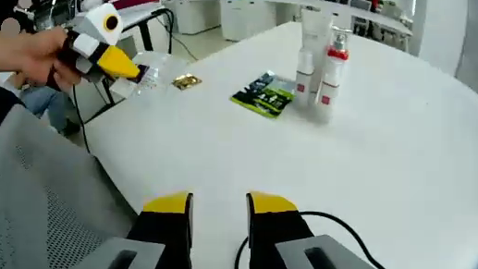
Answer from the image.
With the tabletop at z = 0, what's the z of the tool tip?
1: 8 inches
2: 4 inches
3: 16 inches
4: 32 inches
2
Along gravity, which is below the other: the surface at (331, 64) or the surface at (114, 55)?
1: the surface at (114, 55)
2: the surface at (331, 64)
2
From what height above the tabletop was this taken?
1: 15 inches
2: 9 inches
2
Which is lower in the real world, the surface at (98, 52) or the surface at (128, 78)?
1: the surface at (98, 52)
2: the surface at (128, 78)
2
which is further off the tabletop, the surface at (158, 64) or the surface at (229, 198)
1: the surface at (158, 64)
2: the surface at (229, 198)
1
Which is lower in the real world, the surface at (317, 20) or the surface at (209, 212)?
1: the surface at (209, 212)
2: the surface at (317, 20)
1
